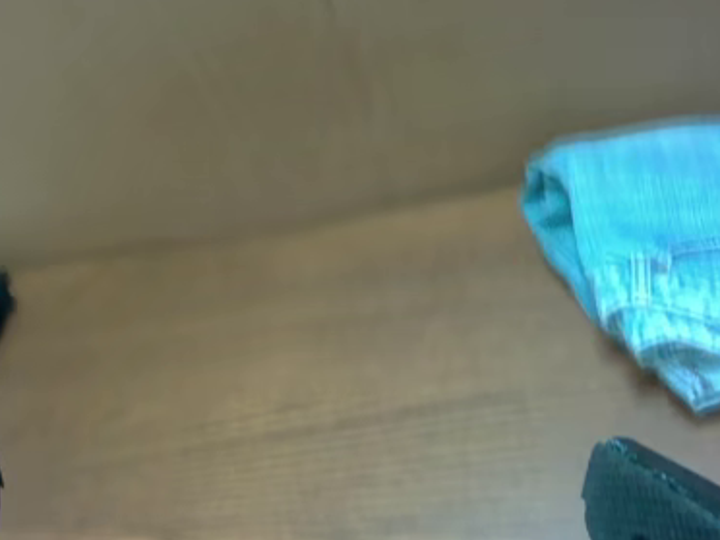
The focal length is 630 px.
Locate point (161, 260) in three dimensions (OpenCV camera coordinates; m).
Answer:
(-0.249, -0.012, 0.765)

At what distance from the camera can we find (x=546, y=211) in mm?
588

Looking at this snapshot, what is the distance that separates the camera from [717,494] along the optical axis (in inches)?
3.06

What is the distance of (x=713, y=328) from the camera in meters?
0.439

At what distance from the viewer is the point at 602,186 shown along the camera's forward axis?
535mm

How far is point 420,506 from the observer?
447 mm

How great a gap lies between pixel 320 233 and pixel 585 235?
0.298 m

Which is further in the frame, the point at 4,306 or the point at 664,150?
the point at 4,306

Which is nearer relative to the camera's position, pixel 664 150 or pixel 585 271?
pixel 585 271

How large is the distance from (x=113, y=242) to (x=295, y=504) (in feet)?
1.543

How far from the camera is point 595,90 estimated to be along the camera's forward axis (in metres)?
0.587

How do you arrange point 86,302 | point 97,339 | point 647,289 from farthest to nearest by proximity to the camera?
point 86,302, point 97,339, point 647,289

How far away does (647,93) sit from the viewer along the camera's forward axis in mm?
586

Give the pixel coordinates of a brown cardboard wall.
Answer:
(256,51)

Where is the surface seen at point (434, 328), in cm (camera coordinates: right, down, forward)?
(6.3, 5.0, 56.2)

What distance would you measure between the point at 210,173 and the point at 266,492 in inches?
14.09

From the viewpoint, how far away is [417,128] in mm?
628

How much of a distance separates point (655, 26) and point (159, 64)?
1.449ft
